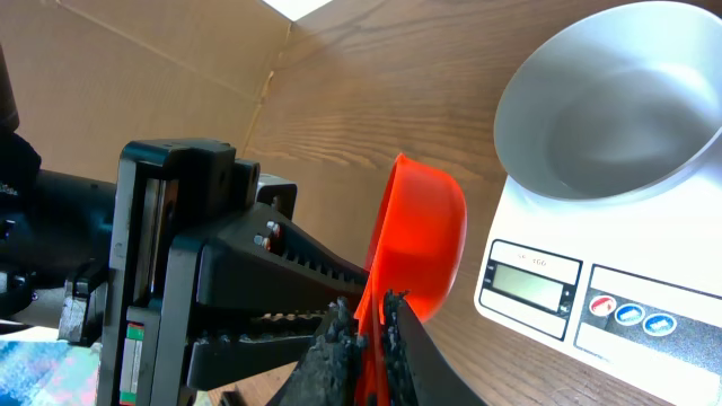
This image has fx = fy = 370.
- Which half of the photo, left or right, would you crop off to keep the blue button at pixel <660, 323>?
= left
- Pushing the blue button at pixel <660, 323> rightward: does that bring it nearer the image centre?
= no
